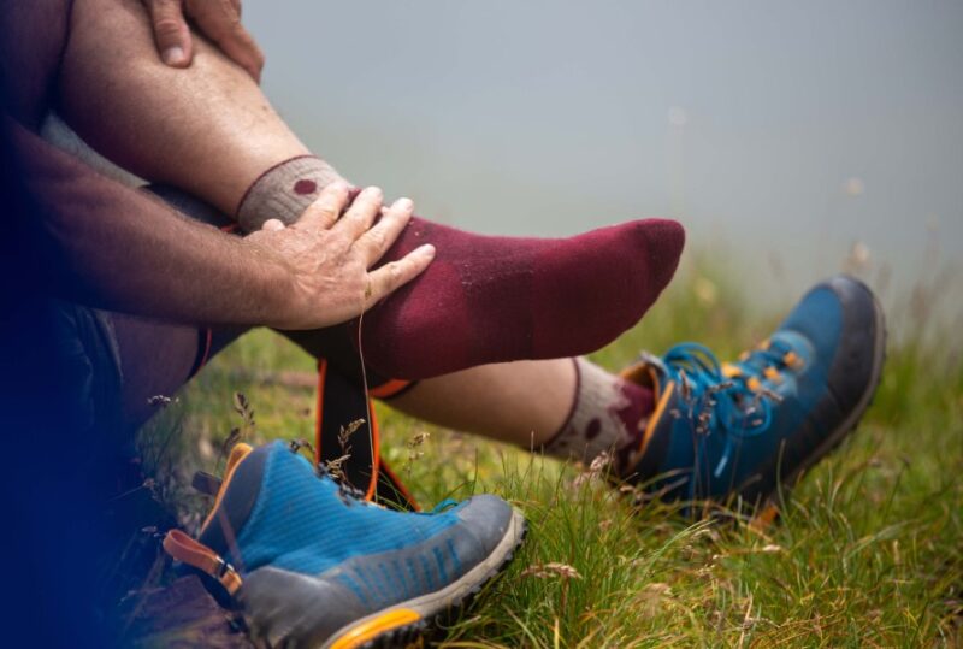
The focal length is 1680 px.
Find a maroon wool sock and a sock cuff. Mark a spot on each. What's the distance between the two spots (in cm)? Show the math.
Maroon wool sock: at (490, 287), depth ≈ 113.4 cm
Sock cuff: at (284, 192), depth ≈ 115.0 cm
Offset in the image plane ≈ 15.5 cm
Depth offset = 115.0 - 113.4 = 1.6 cm
Total distance = sqrt(offset in the image plane^2 + depth offset^2) = sqrt(15.5^2 + 1.6^2) = 15.6 cm
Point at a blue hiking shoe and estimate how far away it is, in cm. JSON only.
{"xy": [761, 401], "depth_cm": 132.9}
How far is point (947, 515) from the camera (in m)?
1.310
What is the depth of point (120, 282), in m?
0.954
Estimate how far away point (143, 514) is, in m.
0.995
